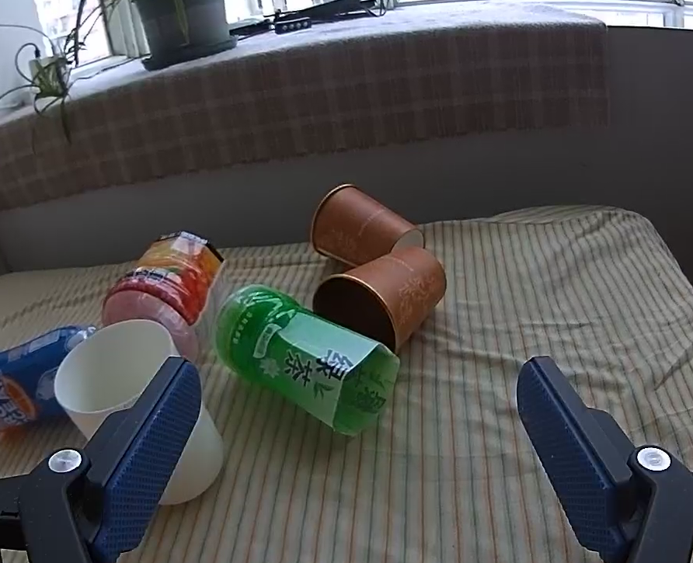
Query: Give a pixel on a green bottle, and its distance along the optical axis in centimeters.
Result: (307, 359), 27.8 cm
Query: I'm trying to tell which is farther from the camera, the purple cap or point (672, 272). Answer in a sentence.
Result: No purple cap in view, so I can't say.
